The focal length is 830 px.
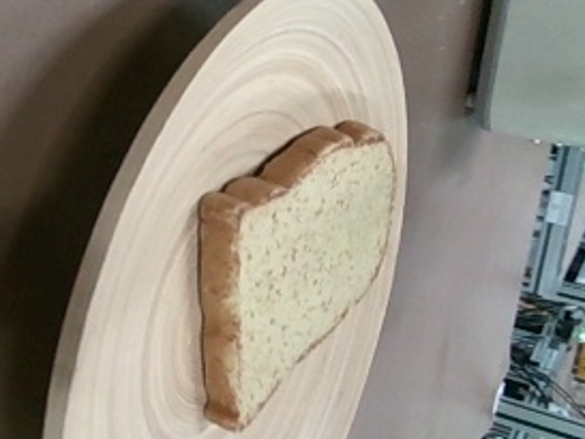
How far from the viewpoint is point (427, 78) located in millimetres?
645

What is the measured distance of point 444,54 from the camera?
2.213ft

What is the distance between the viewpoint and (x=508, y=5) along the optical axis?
29.13 inches

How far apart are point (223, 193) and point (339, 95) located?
9.7 cm

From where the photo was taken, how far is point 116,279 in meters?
0.25

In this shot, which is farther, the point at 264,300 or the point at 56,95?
the point at 264,300

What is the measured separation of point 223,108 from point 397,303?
440mm

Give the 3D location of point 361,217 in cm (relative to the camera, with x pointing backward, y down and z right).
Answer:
(-42.5, -0.1, 3.4)

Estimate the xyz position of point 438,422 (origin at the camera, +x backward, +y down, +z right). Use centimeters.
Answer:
(-103.5, 25.4, 18.0)

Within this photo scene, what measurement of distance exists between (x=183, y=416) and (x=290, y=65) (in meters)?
0.16

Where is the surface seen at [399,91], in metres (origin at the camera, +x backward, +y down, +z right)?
(-0.431, -0.065, 0.054)

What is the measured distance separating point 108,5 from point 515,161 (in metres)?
0.90

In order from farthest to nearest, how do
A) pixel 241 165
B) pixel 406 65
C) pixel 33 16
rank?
1. pixel 406 65
2. pixel 241 165
3. pixel 33 16

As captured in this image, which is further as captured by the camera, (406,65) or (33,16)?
(406,65)

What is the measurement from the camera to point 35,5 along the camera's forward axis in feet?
0.80

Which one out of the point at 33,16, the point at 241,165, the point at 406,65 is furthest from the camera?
the point at 406,65

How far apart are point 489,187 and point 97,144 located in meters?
0.77

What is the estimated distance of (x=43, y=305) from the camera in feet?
0.91

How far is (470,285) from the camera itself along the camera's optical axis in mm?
1020

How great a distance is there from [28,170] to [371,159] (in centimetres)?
19.9

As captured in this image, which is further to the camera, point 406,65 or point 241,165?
point 406,65

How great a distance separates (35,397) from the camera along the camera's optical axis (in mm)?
285

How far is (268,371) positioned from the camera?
1.264ft
